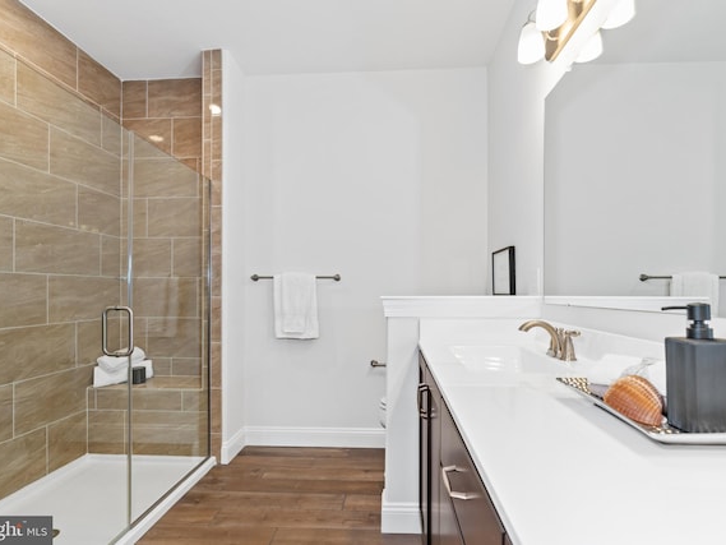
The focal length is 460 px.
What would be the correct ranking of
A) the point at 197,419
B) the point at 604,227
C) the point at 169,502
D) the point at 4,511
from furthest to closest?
the point at 197,419 → the point at 169,502 → the point at 4,511 → the point at 604,227

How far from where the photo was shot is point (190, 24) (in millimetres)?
2464

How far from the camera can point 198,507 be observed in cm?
214

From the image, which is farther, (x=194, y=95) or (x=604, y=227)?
(x=194, y=95)

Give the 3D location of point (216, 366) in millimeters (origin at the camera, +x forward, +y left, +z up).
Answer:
(2649, 844, -544)

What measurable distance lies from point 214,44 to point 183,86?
1.74ft

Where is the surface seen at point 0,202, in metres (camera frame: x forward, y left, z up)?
(1.53, 1.19, 0.23)

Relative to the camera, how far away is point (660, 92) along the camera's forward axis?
3.43 feet

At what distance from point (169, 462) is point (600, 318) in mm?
2121

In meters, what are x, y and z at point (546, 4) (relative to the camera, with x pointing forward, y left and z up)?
(1.61, -0.65, 0.95)

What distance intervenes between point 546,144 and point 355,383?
185 centimetres

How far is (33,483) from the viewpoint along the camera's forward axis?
5.68ft

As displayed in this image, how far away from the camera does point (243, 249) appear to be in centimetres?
292

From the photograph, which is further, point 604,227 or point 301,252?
point 301,252

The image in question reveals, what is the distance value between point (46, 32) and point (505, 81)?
8.08 ft

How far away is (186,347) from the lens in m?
2.57

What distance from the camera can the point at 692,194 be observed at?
3.07 ft

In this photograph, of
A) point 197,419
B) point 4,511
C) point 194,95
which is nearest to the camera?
point 4,511

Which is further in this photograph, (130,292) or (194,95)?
(194,95)

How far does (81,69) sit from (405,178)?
202 cm

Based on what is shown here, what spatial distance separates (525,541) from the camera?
15.4 inches

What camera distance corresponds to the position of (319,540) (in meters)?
1.83

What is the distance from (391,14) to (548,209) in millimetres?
1342
